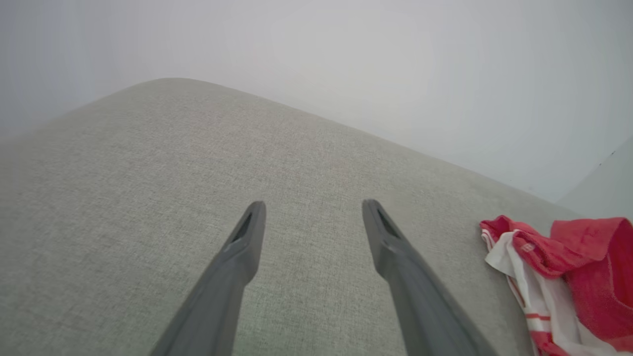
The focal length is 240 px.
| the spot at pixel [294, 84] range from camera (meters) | 0.572 |
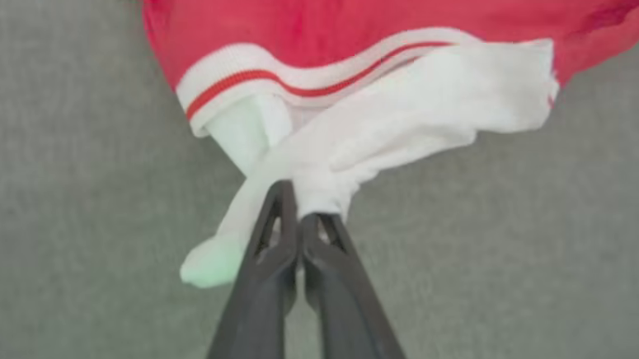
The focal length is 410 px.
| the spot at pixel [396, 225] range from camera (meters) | 0.184 |
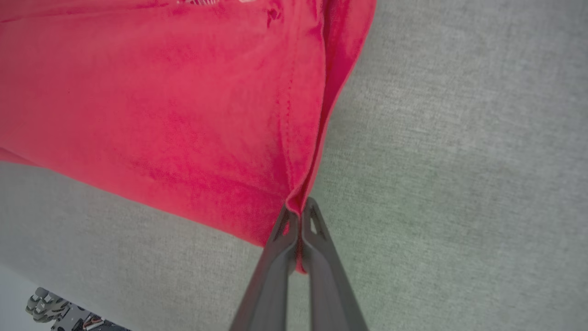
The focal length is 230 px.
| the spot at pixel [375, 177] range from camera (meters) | 0.125 |
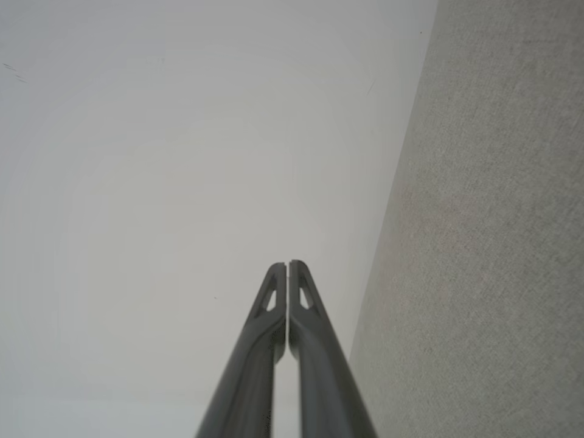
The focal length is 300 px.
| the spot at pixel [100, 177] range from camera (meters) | 0.412 |
